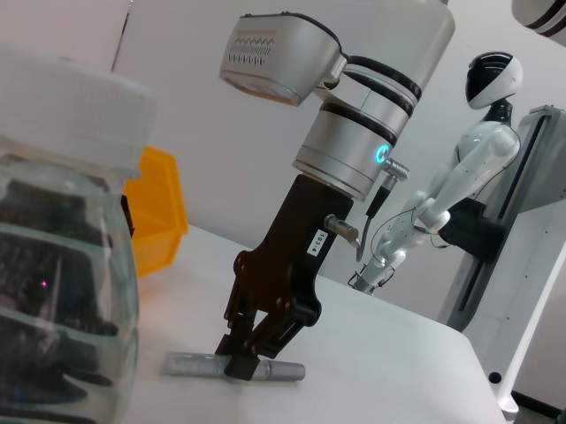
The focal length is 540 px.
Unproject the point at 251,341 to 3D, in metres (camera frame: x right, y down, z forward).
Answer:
(-0.018, 0.088, 0.373)

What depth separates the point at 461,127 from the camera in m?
2.392

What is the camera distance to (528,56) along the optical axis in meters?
2.334

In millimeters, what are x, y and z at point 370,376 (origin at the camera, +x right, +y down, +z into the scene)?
(80, 141, 467)

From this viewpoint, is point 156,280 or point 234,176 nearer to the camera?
point 156,280

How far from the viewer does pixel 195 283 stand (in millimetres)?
542

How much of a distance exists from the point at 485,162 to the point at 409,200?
1.199 ft

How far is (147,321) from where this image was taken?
16.76 inches

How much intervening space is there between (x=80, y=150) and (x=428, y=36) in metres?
0.306

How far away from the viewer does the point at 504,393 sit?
1.875 metres

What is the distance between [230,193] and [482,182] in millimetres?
1257

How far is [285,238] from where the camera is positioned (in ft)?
1.214

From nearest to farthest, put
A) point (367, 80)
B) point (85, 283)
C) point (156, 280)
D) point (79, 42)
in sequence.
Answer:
point (85, 283) < point (367, 80) < point (156, 280) < point (79, 42)

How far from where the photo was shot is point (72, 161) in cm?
10.3

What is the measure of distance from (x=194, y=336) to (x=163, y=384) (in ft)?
0.271

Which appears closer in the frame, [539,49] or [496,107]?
[496,107]

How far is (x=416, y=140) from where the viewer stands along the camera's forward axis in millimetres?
2437

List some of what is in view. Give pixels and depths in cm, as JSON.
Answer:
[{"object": "knife", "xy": [190, 364], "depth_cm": 36.5}, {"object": "bottle", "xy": [62, 266], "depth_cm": 11.0}]
